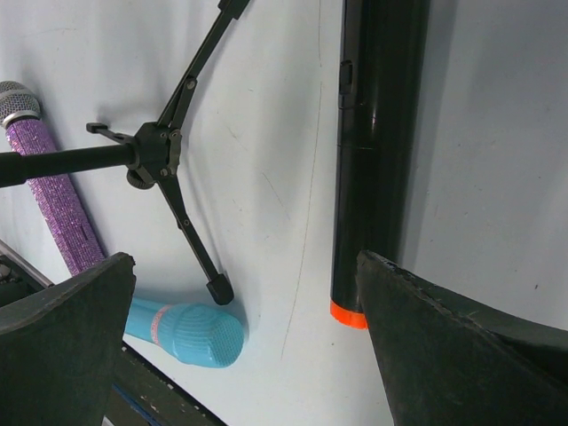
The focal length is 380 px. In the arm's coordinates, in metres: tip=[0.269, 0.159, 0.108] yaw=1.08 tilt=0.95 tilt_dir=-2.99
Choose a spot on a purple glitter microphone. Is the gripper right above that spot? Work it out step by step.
Purple glitter microphone: pixel (11, 101)
Going straight down, the gripper lands at: (330, 229)
Offset right in the picture ≈ -0.361 m
Offset up in the picture ≈ 0.088 m
Picture right, in the arm's axes = (cos(yaw), sin(yaw)) = (cos(1.08), sin(1.08)) = (0.471, 0.882)
Picture up, in the arm's axes = (-sin(yaw), cos(yaw)) = (-0.882, 0.471)
Move = offset right × picture right + offset up × picture up = -0.361 × (0.471, 0.882) + 0.088 × (-0.882, 0.471) = (-0.248, -0.277) m
Goal = tip + move = (0.269, 0.159) + (-0.248, -0.277) = (0.021, -0.118) m
Length of the move = √((-0.248)² + (-0.277)²) = 0.372 m
Lined up (within 0.02 m)? 0.372 ≥ 0.02, so no
